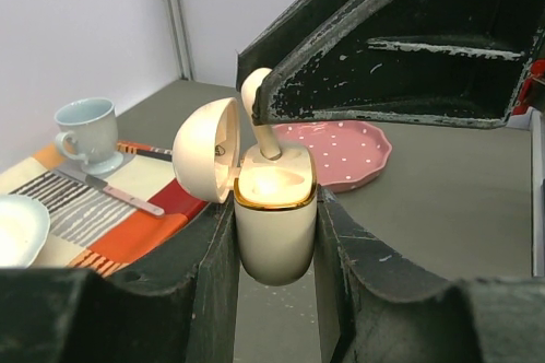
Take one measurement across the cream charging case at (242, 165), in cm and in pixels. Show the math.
True span: about 5.2 cm
Endpoints: (198, 108), (312, 255)
Span in pixels = sqrt((312 - 198)^2 + (255 - 108)^2) = 186 px
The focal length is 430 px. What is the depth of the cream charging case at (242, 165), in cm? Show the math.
Depth = focal length * true span / span in pixels = 430 * 5.2 / 186 = 12.0 cm
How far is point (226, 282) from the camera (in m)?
0.098
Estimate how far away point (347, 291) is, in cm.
7.0
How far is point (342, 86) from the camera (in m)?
0.127
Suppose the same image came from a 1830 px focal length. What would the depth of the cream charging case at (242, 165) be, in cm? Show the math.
Depth = focal length * true span / span in pixels = 1830 * 5.2 / 186 = 51.2 cm
